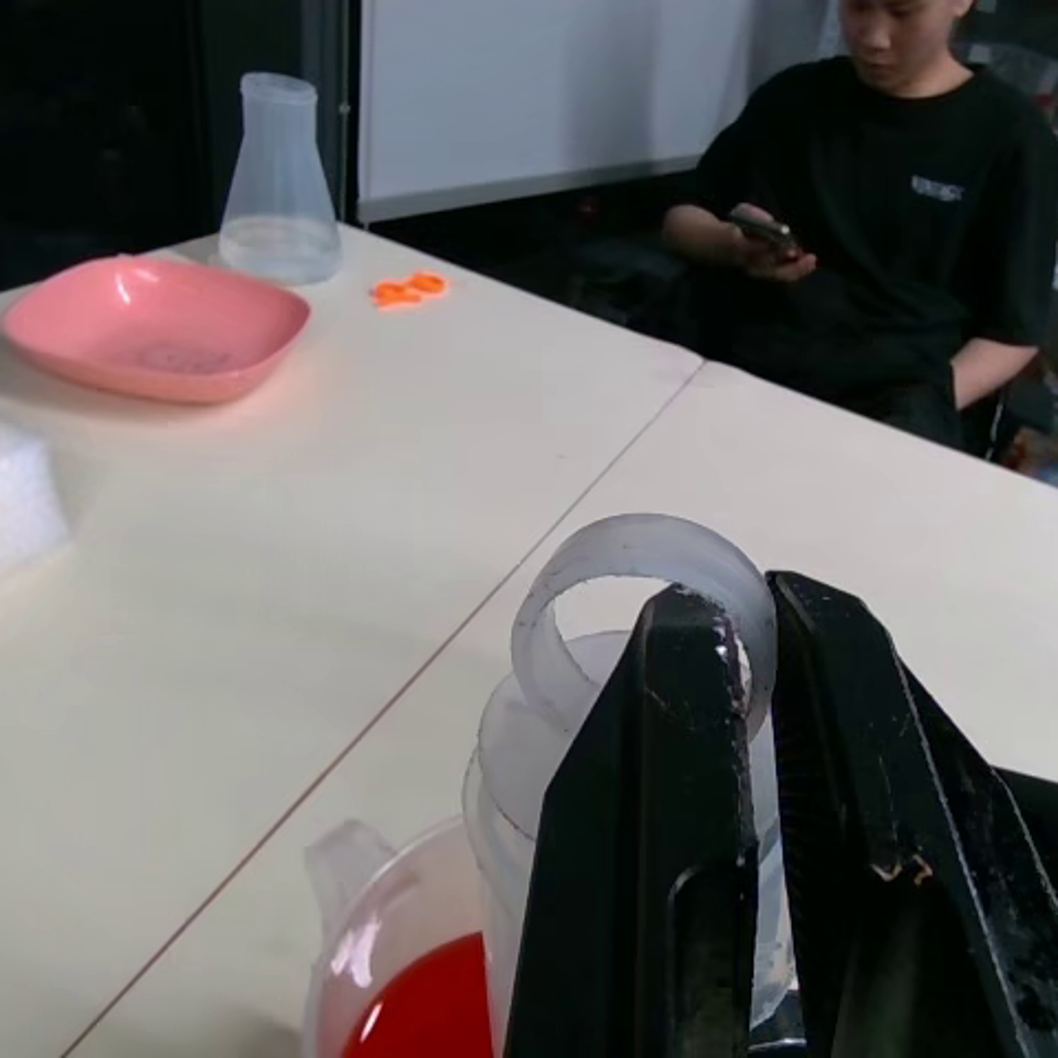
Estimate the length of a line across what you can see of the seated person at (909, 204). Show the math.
Actual size ≈ 49.7 cm
Edge pixels: (716, 134), (1054, 257)
Size in pixels = √((1054 − 716)² + (257 − 134)²) = 360 px
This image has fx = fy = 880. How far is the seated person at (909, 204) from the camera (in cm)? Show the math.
Distance = focal length × actual size ÷ size in pixels = 880 × 49.7 ÷ 360 = 121.5 cm
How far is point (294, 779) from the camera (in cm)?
32.4
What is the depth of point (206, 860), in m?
0.292
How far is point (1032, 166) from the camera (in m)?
1.076
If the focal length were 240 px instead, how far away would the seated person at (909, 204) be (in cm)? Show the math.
Distance = focal length × actual size ÷ size in pixels = 240 × 49.7 ÷ 360 = 33.1 cm
